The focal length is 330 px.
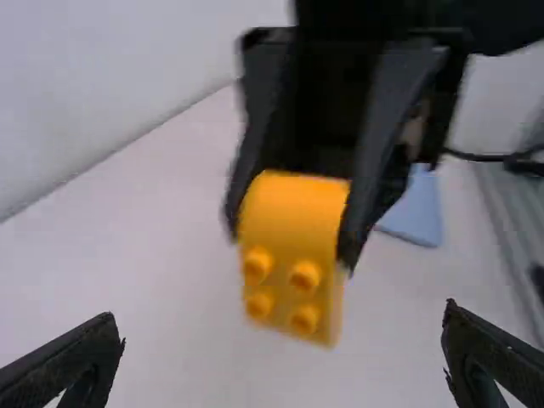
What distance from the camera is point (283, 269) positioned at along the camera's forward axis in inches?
4.00

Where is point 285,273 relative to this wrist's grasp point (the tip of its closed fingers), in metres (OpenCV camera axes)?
(0.001, -0.014, 0.007)

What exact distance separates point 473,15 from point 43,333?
1.394 ft

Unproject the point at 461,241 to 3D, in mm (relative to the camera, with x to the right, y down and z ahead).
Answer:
(313, 59, 565)

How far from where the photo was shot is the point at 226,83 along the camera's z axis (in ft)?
2.975

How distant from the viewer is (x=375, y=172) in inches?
3.86

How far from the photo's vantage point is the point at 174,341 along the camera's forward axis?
13.23 inches

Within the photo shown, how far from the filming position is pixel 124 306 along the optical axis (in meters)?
0.354

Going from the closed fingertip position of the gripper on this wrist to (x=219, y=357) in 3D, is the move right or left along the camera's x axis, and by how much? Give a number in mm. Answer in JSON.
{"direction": "left", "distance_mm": 60}

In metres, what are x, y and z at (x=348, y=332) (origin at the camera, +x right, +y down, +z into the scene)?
(0.080, 0.145, 0.383)

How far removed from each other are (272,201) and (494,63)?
0.808 meters

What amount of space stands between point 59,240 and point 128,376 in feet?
0.670

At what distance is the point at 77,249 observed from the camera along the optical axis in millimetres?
400

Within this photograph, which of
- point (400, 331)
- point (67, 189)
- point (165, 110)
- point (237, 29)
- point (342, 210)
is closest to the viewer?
point (342, 210)

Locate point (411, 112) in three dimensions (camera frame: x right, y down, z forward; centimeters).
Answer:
(4.3, -3.1, 10.8)

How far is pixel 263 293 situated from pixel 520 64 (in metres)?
0.840

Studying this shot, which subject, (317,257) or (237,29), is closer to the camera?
(317,257)

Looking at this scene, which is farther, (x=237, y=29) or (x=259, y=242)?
(x=237, y=29)

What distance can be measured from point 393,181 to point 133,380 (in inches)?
11.67

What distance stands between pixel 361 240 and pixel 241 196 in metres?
0.039

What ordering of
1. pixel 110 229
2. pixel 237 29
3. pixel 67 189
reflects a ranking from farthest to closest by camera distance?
pixel 237 29
pixel 67 189
pixel 110 229

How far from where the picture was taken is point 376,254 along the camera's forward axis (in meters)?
0.497

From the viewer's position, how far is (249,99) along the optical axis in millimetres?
121

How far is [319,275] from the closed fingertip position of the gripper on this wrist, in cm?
1.8

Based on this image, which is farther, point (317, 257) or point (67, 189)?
point (67, 189)

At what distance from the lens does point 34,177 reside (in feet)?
1.503

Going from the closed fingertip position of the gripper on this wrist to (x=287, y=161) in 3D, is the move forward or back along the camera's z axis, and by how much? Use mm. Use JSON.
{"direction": "forward", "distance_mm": 56}
